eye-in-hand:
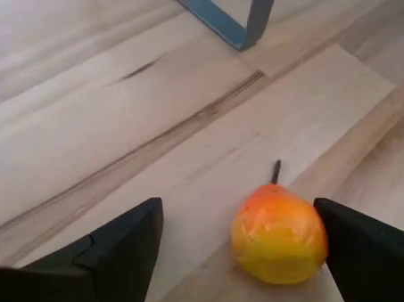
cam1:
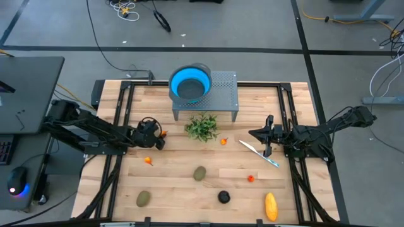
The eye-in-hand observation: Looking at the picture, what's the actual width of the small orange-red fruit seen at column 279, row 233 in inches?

I'd put it at 1.2 inches.

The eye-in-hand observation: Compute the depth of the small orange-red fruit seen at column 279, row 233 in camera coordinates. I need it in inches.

Its depth is about 3.5 inches.

